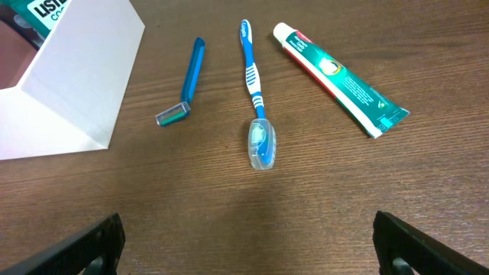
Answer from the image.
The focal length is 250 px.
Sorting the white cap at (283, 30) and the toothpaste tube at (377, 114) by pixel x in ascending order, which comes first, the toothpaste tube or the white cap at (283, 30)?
the white cap
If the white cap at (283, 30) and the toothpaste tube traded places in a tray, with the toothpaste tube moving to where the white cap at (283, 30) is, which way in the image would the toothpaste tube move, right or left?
left
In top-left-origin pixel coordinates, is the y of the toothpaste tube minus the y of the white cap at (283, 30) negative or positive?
positive
